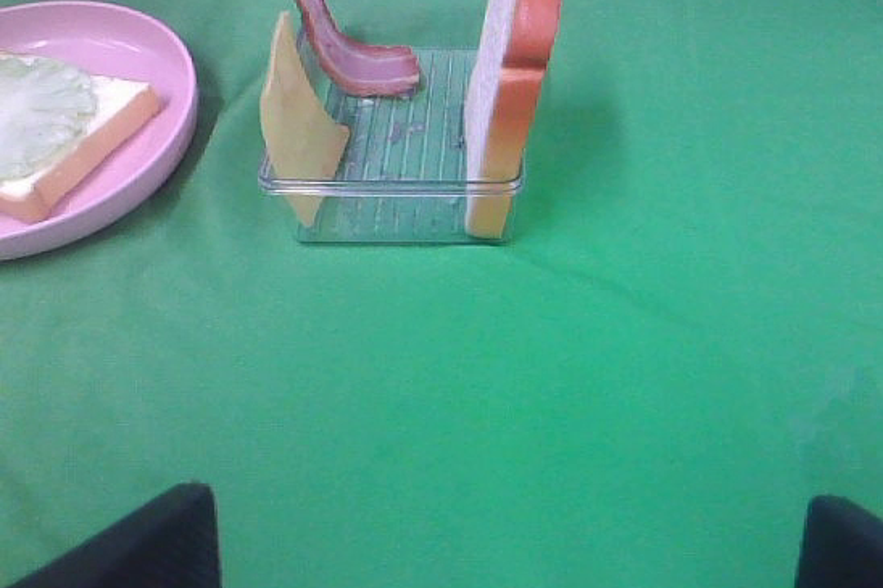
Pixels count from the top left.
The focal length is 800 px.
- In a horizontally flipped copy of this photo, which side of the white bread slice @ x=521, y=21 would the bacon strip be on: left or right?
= right
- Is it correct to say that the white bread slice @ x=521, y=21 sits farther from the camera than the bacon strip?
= no
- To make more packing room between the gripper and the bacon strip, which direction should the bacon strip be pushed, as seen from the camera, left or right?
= left
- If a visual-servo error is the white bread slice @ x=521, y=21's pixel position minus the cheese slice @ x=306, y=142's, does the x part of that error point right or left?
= right
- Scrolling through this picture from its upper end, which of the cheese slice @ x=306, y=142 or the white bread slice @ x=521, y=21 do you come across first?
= the white bread slice
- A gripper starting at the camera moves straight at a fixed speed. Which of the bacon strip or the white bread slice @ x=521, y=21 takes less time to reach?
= the white bread slice
